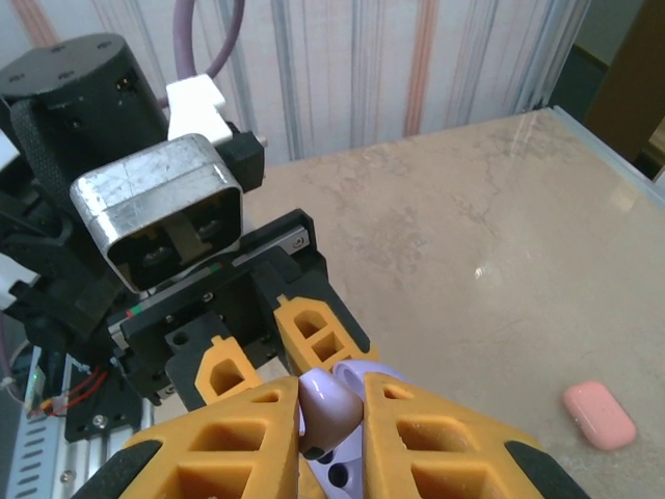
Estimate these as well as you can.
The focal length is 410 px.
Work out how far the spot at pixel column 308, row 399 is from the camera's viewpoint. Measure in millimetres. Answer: 84 millimetres.
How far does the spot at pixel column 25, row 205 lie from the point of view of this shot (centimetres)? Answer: 23.9 centimetres.
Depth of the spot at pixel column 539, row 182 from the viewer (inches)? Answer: 24.3 inches.
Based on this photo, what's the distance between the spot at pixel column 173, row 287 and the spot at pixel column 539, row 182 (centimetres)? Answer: 60.3 centimetres.
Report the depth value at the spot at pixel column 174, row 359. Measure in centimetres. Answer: 14.6 centimetres.
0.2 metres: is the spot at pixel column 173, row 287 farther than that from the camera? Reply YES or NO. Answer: NO.
